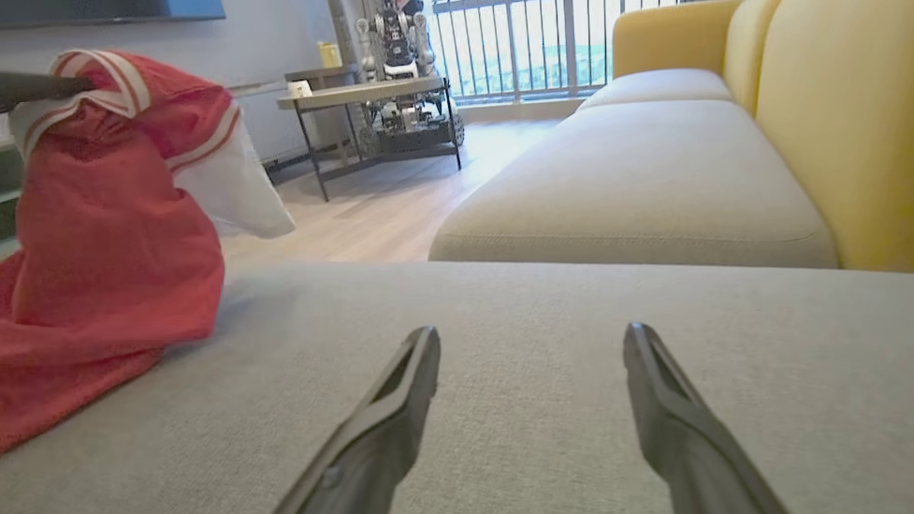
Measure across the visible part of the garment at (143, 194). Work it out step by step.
Real span ≈ 26.5 cm
Edges: (63, 418), (187, 74)
Apparent span = sqrt((187 - 63)^2 + (418 - 74)^2) = 366 px
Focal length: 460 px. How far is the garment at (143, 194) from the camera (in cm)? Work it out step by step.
Depth = focal length * real span / apparent span = 460 * 26.5 / 366 = 33.3 cm
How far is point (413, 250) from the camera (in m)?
1.57
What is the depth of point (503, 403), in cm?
26.6
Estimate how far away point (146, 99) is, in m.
0.33
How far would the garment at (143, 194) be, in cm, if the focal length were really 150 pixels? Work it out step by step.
Depth = focal length * real span / apparent span = 150 * 26.5 / 366 = 10.9 cm
